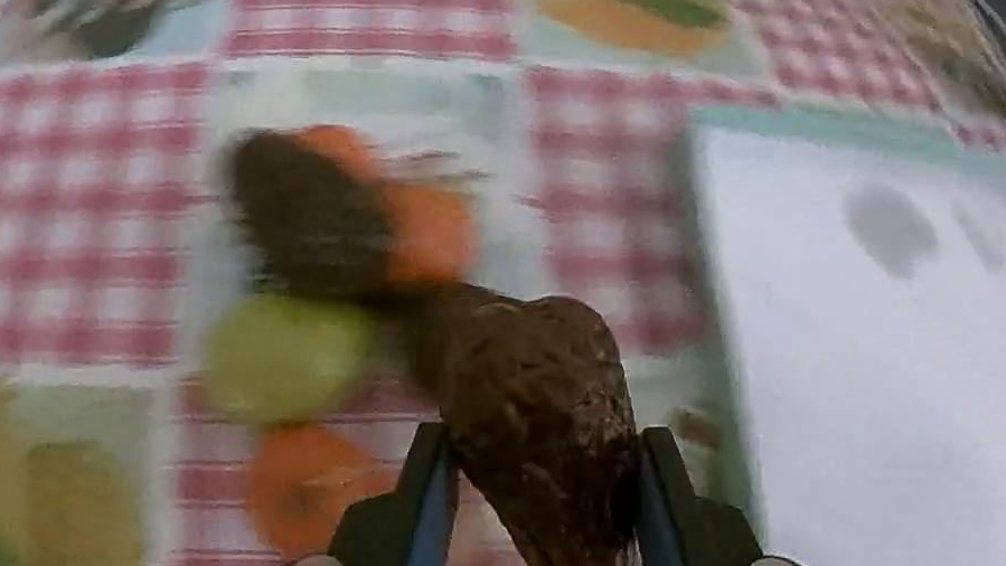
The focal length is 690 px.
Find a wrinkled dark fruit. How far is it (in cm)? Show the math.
Position in the image: (321, 235)
Opposite edges: (269, 274), (342, 168)
Apparent span = sqrt((342 - 269)^2 + (274 - 168)^2) = 129 px
Real span ≈ 3.4 cm
Distance from the camera = focal length * real span / apparent span = 690 * 3.4 / 129 = 18.2 cm
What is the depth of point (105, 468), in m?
0.17
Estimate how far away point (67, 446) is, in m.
0.17
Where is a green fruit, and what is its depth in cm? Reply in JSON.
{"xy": [284, 361], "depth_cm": 16.9}
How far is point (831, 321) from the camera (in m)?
0.25
